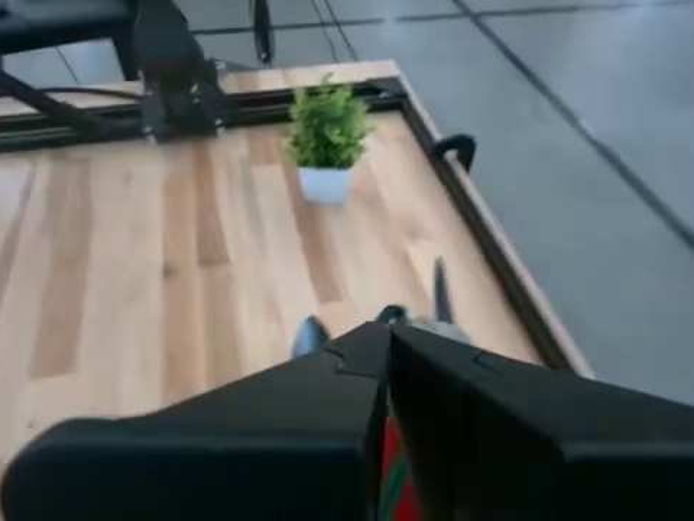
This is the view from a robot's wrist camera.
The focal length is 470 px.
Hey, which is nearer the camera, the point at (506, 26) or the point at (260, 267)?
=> point at (260, 267)
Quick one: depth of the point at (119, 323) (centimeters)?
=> 52.1
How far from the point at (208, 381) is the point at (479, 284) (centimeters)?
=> 33.7
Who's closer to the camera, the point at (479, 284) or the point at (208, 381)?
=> point at (208, 381)
